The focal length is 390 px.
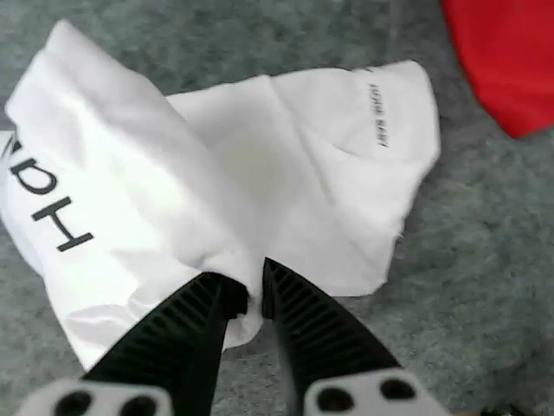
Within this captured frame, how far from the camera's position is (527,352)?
24.4 cm

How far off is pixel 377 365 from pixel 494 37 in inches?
7.41

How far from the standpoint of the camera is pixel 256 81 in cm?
19.9

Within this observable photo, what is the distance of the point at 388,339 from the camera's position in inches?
9.37

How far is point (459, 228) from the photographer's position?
0.222m

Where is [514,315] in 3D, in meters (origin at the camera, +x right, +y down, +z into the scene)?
(0.149, 0.068, 0.237)

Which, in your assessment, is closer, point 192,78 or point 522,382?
point 192,78

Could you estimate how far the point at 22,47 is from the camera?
19.4 cm

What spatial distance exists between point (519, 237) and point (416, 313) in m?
0.072

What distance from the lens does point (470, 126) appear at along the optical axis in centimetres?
20.9

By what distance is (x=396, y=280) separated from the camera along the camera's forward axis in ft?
0.750

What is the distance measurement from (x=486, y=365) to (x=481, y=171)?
123mm

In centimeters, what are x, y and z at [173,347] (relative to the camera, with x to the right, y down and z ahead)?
(-2.1, 3.2, 8.8)

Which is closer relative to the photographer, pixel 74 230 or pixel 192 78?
pixel 74 230

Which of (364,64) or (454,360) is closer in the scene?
(364,64)

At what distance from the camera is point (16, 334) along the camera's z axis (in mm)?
225

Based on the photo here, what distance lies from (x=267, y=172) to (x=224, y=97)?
0.044m
